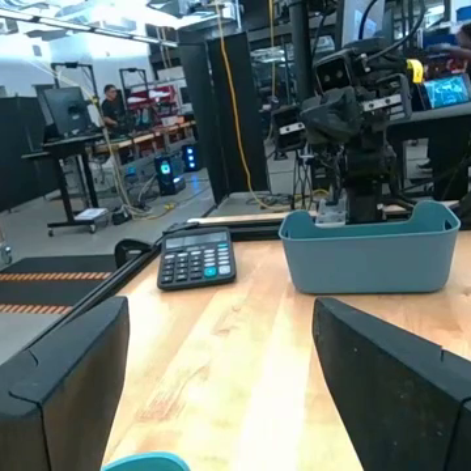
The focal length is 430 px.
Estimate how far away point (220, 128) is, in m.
4.642
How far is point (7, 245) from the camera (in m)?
4.669
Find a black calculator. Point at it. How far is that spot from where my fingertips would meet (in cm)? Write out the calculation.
Where the fingertips would meet: at (231, 313), depth: about 11.0 cm
Black calculator: at (198, 254), depth: about 68.1 cm
Ahead = object depth - fingertip depth = 68.1 - 11.0 = 57.1 cm
Right of the fingertips: about 0.0 cm
Down from the fingertips: about 0.5 cm
Straight-line distance = sqrt(ahead^2 + right^2 + down^2) = sqrt(57.1^2 + 0.0^2 + 0.5^2) = 57.1 cm
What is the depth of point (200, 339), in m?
0.484
